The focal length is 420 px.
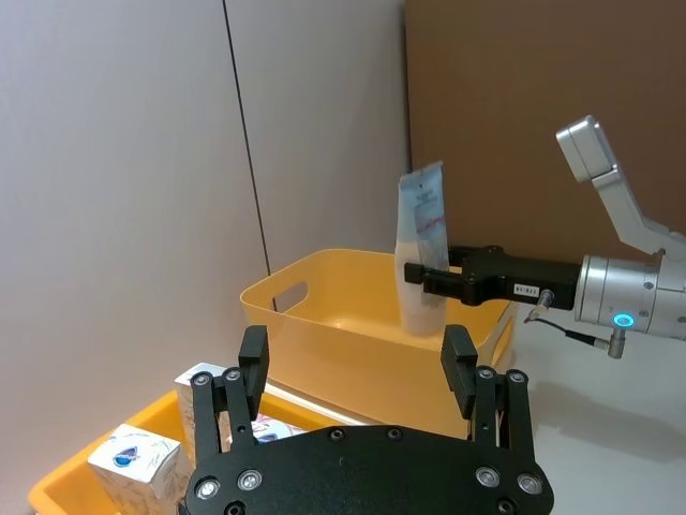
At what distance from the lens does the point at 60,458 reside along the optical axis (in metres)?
0.40

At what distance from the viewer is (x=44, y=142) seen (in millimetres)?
355

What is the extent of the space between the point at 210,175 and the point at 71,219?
0.538 feet

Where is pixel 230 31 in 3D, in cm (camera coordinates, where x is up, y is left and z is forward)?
(27.2, 13.3, 50.1)

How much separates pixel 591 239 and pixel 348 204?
0.45m

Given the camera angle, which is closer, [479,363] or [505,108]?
[479,363]

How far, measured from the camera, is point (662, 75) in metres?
0.64

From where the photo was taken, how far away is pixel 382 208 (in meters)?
0.87

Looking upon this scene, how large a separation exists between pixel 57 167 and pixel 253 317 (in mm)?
244

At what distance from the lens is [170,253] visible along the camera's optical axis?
47.0cm

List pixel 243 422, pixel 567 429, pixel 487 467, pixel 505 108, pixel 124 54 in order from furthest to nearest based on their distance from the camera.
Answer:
pixel 505 108 → pixel 567 429 → pixel 124 54 → pixel 243 422 → pixel 487 467

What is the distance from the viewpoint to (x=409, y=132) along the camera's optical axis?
92.0 centimetres

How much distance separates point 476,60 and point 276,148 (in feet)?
1.42

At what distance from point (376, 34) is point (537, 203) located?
0.43 m

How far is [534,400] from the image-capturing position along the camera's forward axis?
48.0 centimetres

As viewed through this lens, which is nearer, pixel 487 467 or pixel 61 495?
pixel 487 467

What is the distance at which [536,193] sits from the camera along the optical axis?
2.606ft

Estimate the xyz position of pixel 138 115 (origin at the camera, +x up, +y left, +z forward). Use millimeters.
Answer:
(144, 204, 419)

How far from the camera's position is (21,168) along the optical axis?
345mm

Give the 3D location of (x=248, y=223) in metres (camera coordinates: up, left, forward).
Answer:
(0.048, 0.125, 0.563)

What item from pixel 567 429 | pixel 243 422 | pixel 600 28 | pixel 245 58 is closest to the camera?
pixel 243 422

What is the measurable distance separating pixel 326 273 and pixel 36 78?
1.371 ft

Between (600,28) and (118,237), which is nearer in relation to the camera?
(118,237)
